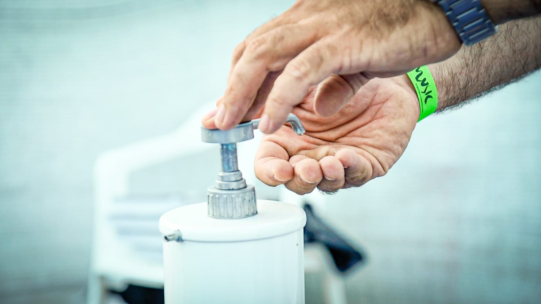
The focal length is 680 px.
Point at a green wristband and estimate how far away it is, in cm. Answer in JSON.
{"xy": [425, 90], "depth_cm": 62.3}
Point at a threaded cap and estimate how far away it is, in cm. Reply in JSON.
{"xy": [231, 203], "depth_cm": 43.1}
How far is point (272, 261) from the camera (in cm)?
41.4
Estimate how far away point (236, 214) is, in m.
0.430
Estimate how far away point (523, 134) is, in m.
0.918
